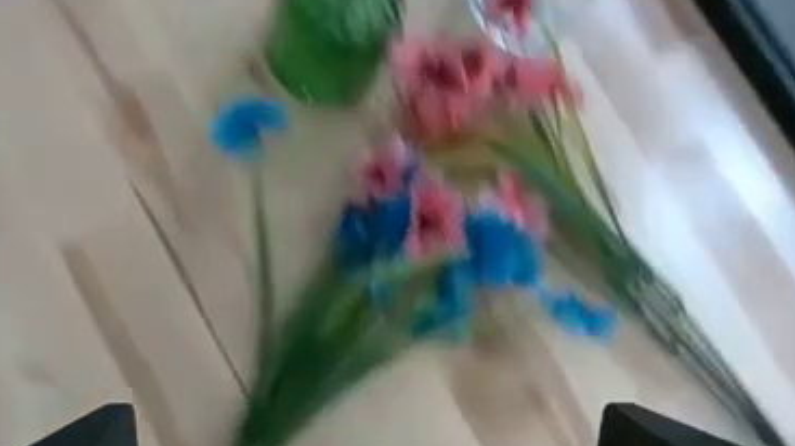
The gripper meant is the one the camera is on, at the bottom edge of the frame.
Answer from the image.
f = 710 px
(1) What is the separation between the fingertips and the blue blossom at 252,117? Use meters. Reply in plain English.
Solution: The fingertips are 0.280 m from the blue blossom at 252,117.
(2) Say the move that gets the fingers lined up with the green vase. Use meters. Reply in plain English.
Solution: 0.002 m left and 0.075 m up to line up with the green vase.
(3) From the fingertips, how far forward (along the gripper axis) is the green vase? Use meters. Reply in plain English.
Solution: 0.250 m forward.
